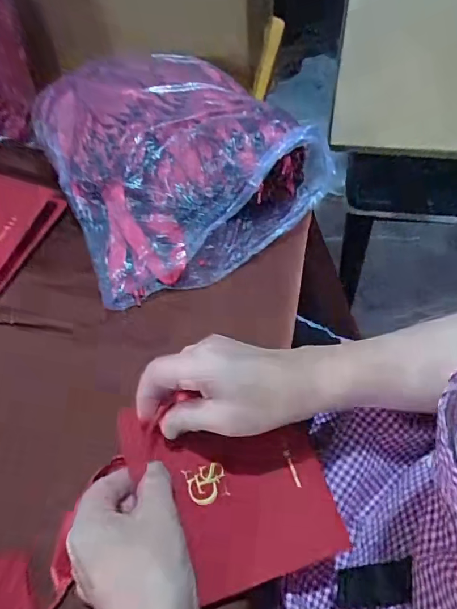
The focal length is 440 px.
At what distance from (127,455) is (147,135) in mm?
315

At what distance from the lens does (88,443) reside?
0.645m

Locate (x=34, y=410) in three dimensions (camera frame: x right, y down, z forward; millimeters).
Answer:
(-274, 149, 617)

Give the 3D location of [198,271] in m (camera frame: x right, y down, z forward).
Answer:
(-0.031, -0.035, 0.458)

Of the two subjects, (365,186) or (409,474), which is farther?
(365,186)

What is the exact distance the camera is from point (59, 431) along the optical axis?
632 millimetres

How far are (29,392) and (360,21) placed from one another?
61.5 centimetres

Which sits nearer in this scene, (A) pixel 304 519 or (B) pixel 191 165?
(A) pixel 304 519

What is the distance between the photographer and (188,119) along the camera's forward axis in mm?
463

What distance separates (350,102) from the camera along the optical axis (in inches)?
24.13

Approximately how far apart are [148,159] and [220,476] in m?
0.312

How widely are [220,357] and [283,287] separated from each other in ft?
0.862

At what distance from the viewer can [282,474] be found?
0.331 meters

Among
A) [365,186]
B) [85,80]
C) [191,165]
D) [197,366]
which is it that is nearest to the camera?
[197,366]

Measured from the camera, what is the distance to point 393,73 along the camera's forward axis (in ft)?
1.877

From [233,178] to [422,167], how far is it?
31.7 cm

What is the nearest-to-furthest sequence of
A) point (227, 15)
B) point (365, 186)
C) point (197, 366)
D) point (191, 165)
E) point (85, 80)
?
1. point (197, 366)
2. point (191, 165)
3. point (85, 80)
4. point (365, 186)
5. point (227, 15)

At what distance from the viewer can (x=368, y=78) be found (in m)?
0.569

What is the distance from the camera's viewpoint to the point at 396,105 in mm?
637

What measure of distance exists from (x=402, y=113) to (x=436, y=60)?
0.300 ft

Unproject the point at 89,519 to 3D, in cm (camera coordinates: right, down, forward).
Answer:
(-8.1, 12.6, 25.6)

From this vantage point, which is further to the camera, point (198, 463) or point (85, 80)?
point (85, 80)

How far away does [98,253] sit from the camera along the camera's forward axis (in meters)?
0.476
